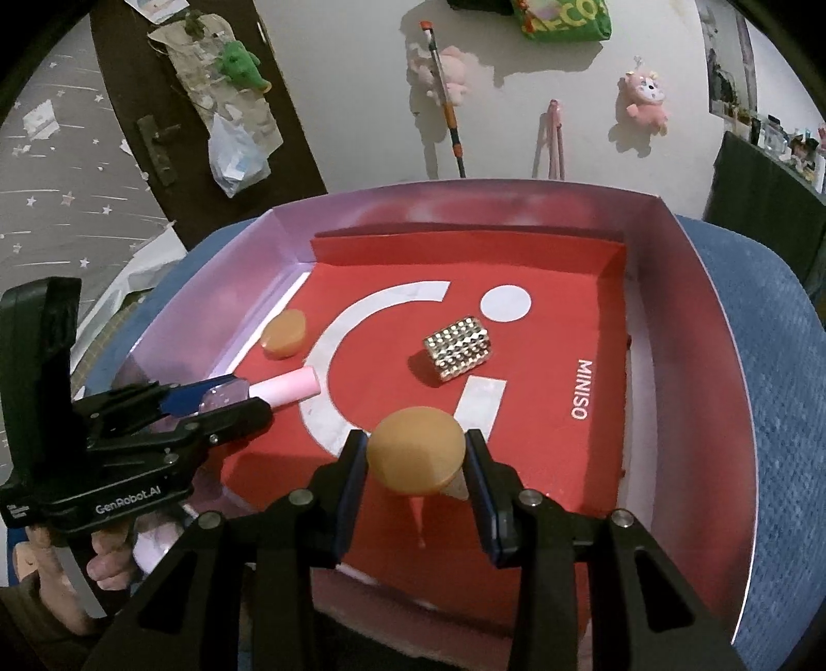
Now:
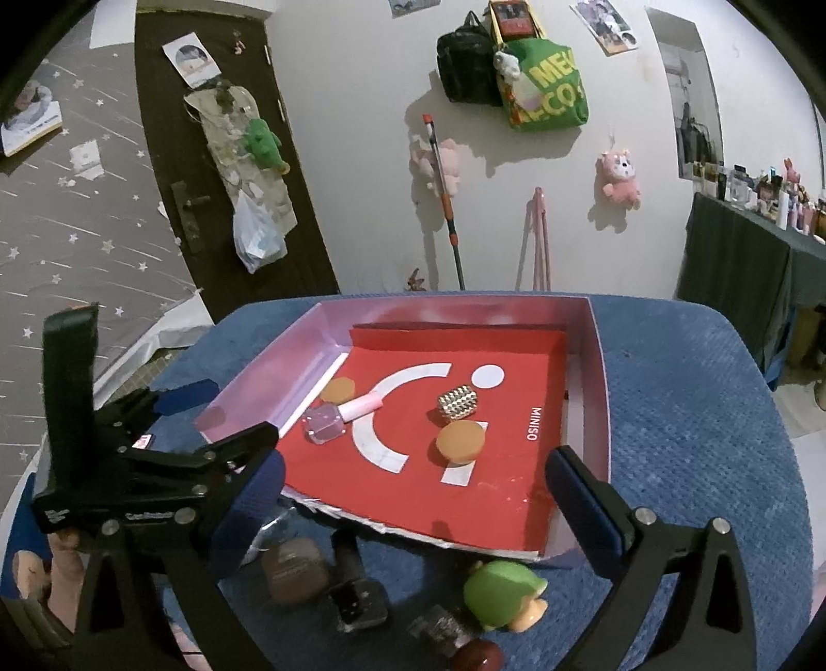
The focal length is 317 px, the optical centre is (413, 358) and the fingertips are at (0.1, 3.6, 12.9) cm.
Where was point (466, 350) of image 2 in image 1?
[473, 262]
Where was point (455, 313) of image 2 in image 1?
[457, 210]
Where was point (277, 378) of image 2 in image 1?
[228, 311]
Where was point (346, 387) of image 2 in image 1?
[293, 324]
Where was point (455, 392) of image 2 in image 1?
[453, 329]
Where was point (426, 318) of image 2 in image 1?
[416, 217]
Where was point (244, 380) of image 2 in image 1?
[168, 320]
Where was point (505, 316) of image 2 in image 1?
[531, 215]
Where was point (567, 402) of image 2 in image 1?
[630, 354]
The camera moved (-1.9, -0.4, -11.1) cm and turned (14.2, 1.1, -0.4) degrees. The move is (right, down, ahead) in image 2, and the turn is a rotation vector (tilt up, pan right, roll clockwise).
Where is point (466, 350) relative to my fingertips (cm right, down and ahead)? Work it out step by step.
Match in image 1: (473, 262)
Lens distortion: small
Without the rotation = (473, 262) rotated by (-14.2, -1.1, 0.4) degrees = (465, 344)
Disparity in y = 344 - 350 = -6 px, too small to triangulate
Depth by eye ≈ 34.0 cm
Right of the camera = (x - centre x) · depth / focal length = (466 - 413) · 34.0 / 317 = 5.7 cm
Down from the camera = (y - centre y) · depth / focal length = (350 - 358) · 34.0 / 317 = -0.9 cm
Offset = (right, down, depth) - fingertips = (5.7, -0.9, 34.0) - (0.1, 3.6, 12.9) = (5.6, -4.5, 21.1) cm
Is that point where the fingertips would close? no
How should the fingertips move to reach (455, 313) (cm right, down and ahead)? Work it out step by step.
Match in image 1: (457, 210)
Lens distortion: too large to triangulate
Depth by eye ≈ 32.8 cm
Right of the camera = (x - centre x) · depth / focal length = (455 - 413) · 32.8 / 317 = 4.3 cm
Down from the camera = (y - centre y) · depth / focal length = (313 - 358) · 32.8 / 317 = -4.7 cm
Offset = (right, down, depth) - fingertips = (4.3, -4.7, 32.8) - (0.1, 3.6, 12.9) = (4.2, -8.3, 19.9) cm
Is that point where the fingertips would close? no
